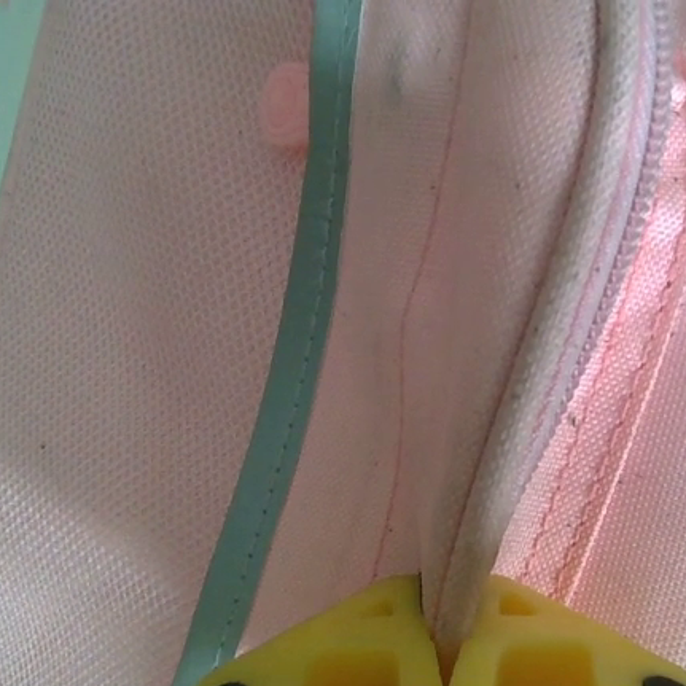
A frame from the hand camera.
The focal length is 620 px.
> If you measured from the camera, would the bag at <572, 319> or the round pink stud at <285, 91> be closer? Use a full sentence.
Of the bag at <572, 319> and the round pink stud at <285, 91>, the lower depth value goes to the bag.
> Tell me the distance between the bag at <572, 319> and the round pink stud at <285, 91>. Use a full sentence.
A straight line from the bag at <572, 319> to the round pink stud at <285, 91> would be 63 mm long.
